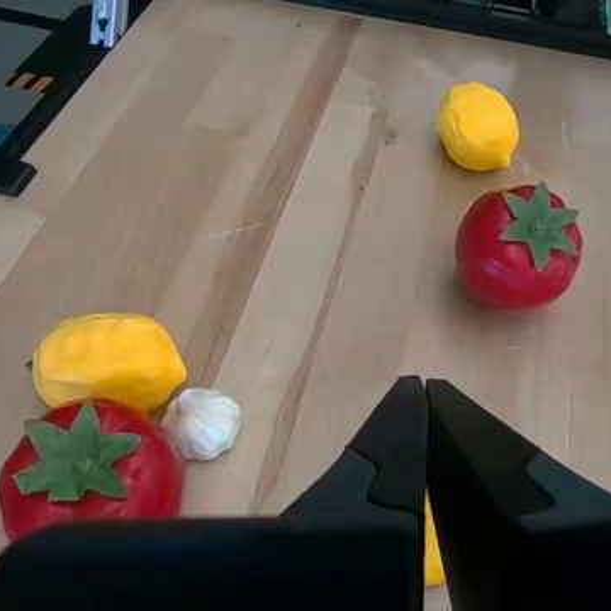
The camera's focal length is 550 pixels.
Which side edge of the image is the tomato located at [520, 236] not nearer to than the garlic bulb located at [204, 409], left or right?

left

A graduated filter darkens the photo progressively toward its bottom edge. Which of the garlic bulb or the tomato located at [520, 236] gets darkened more?

the garlic bulb

Using column numbers that increase to the right, is the column of the yellow fruit located at [106, 357] the bigger number compared with the garlic bulb?

no

After turning the image a quarter turn counterclockwise, would the tomato located at [520, 236] sit below or above the yellow fruit located at [106, 357]?

above

